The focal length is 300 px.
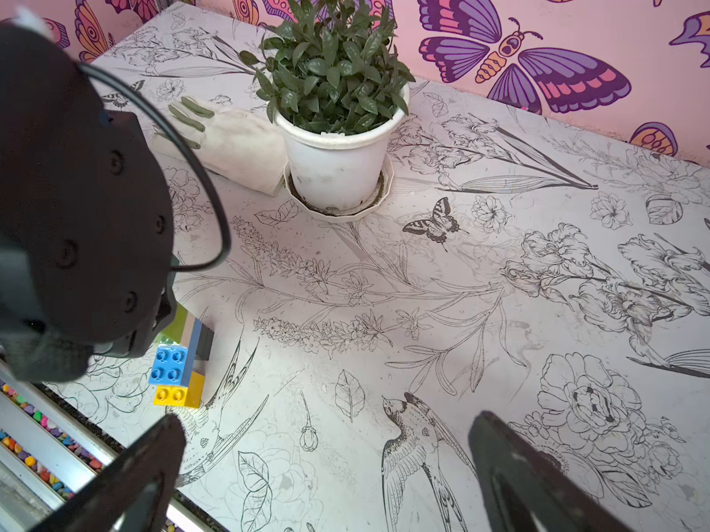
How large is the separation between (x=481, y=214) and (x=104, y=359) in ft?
1.736

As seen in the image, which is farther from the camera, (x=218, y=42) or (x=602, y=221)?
(x=218, y=42)

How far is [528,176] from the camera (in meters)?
0.504

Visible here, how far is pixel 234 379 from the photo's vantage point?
0.334 meters

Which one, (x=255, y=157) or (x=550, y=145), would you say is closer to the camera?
(x=255, y=157)

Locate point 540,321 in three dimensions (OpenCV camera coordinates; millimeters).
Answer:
(227, 64, 399)

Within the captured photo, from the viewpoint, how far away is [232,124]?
48.9 centimetres

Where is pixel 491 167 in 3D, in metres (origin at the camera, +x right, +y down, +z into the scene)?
(0.218, -0.150, 0.507)

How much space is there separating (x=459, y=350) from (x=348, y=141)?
0.259 meters

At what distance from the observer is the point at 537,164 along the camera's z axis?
516 mm

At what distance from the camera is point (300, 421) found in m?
0.324

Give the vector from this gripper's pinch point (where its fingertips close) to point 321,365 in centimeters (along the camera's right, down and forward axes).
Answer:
(-3.2, 5.9, 25.5)

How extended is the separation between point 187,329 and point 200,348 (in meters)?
0.042

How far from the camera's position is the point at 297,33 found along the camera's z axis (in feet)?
0.948

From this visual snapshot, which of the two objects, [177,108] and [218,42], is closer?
[177,108]

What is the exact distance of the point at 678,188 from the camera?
1.690 feet

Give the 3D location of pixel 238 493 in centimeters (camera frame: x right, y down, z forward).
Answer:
(-11.7, 21.0, 29.1)

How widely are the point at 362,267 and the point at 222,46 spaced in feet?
1.839

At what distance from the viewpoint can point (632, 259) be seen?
45.0 cm

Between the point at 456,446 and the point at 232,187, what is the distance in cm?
43.2

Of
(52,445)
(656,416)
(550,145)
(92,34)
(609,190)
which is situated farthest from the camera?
(92,34)

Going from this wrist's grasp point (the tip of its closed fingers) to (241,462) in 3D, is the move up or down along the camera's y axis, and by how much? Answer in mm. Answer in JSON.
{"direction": "down", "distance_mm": 140}

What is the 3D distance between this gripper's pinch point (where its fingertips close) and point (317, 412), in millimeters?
257

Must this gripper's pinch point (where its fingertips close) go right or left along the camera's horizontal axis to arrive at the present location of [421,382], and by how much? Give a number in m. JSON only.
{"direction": "right", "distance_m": 0.083}

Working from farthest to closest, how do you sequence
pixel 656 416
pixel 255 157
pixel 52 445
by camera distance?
1. pixel 255 157
2. pixel 656 416
3. pixel 52 445

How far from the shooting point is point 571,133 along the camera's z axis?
0.554 metres

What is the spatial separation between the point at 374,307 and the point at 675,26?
55.2 centimetres
